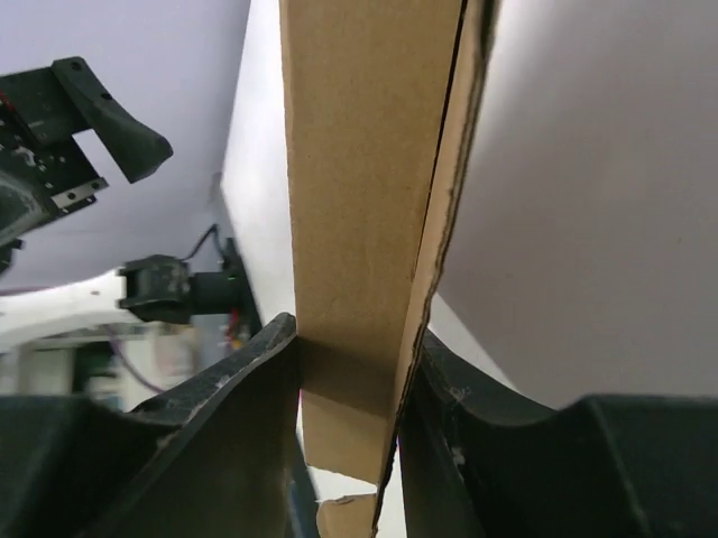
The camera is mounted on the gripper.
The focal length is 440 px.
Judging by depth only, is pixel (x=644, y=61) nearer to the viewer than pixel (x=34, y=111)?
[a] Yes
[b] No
a
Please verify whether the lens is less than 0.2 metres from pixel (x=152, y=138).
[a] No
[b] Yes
a
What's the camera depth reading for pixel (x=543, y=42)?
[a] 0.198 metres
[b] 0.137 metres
a
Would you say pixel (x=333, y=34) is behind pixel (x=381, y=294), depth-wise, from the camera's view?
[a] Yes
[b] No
b
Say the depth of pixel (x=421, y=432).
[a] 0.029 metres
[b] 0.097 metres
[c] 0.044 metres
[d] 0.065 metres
b
